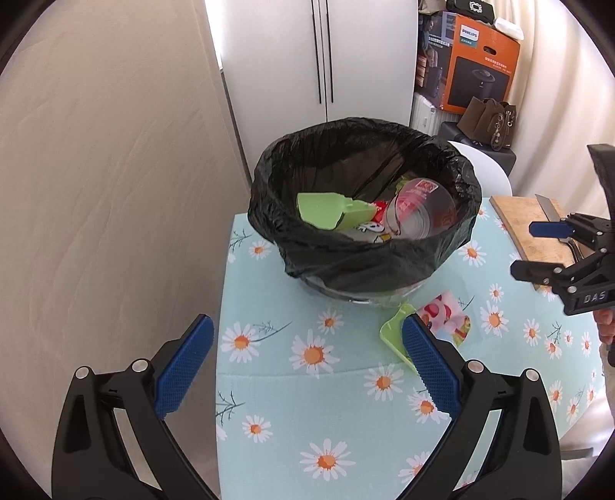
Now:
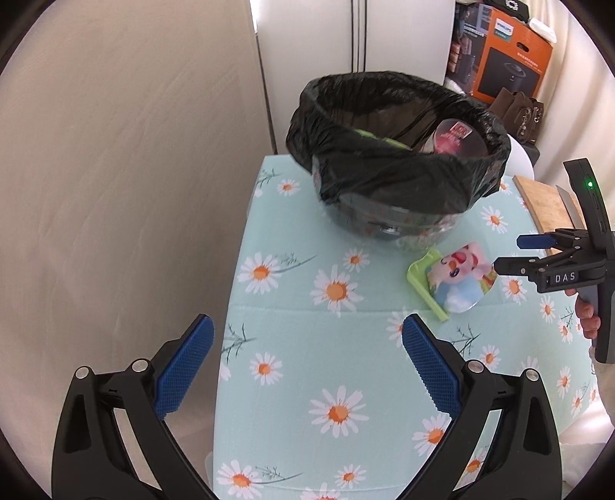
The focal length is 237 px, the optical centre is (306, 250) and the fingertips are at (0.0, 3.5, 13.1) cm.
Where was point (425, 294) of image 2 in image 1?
[399, 350]
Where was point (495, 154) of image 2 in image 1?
[461, 220]
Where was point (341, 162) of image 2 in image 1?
[298, 253]
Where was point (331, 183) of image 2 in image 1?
[291, 268]
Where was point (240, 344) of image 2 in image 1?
[231, 409]
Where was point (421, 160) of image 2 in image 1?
[378, 252]
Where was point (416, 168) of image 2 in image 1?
[373, 259]
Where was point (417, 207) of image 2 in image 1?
[378, 289]
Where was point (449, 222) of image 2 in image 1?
[418, 284]
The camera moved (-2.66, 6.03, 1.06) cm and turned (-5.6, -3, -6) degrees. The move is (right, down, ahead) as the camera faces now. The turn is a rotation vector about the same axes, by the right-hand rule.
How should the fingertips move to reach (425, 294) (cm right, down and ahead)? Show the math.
Match in image 1: (399, 350)
Lens distortion: too large to triangulate
Estimated depth ≈ 27.2 cm
Right of the camera ≈ 15.1 cm
Down from the camera ≈ 5.6 cm
Offset = (right, down, depth) - fingertips = (15.1, 5.6, 27.2) - (0.0, 3.5, 13.1) = (15.1, 2.1, 14.1) cm
Between the fingers? no
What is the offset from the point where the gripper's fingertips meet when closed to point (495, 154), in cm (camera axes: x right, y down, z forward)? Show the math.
Match in image 1: (461, 220)
Lens distortion: too large to triangulate
Estimated depth ≈ 15.4 cm
Right of the camera ≈ 17.5 cm
Down from the camera ≈ -8.9 cm
Offset = (right, down, depth) - fingertips = (17.5, -8.9, 15.4) - (0.0, 3.5, 13.1) = (17.5, -12.4, 2.3) cm
Between the fingers? no
